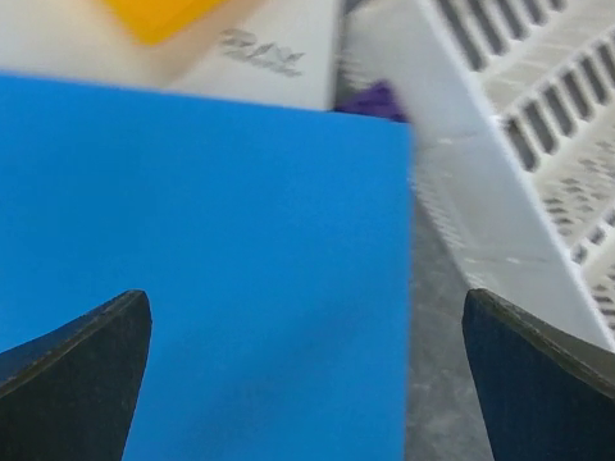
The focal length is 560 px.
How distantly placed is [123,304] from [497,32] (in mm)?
344

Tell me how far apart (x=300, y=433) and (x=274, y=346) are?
4.7cm

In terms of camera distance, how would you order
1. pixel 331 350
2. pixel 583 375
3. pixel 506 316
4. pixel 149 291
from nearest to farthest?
pixel 583 375
pixel 506 316
pixel 149 291
pixel 331 350

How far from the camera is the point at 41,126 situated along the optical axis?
0.671 feet

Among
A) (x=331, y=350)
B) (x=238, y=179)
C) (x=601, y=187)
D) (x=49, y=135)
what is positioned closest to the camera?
(x=49, y=135)

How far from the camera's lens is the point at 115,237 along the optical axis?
22.0 cm

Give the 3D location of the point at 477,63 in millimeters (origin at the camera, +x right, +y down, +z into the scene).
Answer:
(114, -112, 373)

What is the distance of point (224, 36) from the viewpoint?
0.264m

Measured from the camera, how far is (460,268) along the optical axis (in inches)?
14.31

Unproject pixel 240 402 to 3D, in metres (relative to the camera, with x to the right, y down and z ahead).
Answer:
(-0.030, 0.078, 0.250)

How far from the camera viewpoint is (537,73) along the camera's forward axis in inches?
11.60

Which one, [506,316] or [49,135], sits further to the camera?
[49,135]

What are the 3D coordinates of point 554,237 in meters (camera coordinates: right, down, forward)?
(0.125, 0.004, 0.280)

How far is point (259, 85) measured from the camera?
0.896 ft

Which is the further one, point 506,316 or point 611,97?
point 611,97

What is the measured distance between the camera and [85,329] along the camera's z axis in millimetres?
110

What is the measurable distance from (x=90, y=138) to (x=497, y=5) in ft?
0.982

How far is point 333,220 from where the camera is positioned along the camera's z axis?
27.4 cm

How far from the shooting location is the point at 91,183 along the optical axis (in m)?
0.214

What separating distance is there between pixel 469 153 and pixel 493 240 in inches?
2.29

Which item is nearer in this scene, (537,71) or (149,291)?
(149,291)

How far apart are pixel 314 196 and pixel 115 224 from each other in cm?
9.4

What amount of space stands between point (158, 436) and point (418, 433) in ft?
0.590
